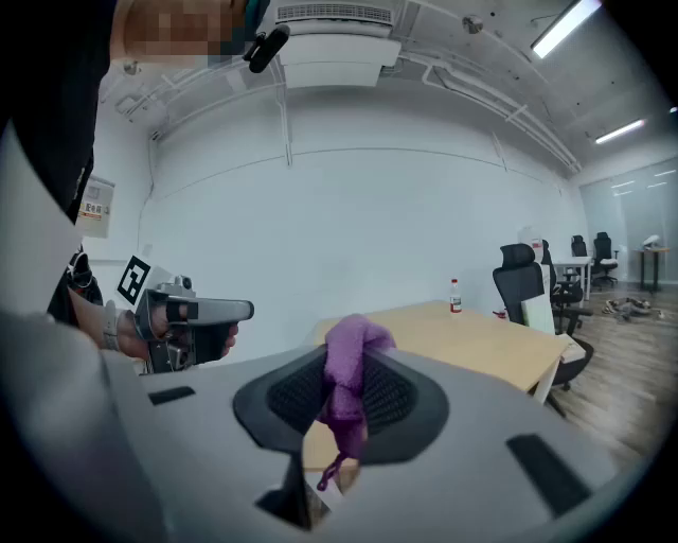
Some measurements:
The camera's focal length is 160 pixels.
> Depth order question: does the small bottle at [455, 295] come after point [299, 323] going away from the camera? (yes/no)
No.
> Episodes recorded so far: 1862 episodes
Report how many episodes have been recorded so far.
So far, 1862 episodes have been recorded.
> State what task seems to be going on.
Someone seems to be using a hand-held gripper to pick up or move a purple cloth at a table.
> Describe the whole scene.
A gripper holds a fuzzy purple cloth in front of a light wooden table in a white-walled office. A bottle with a red cap stands on the table, and black office chairs are to the right. On the left, a hand holds another gripper-like device with a black-and-white square marker near it.
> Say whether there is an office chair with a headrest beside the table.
Yes, there is.
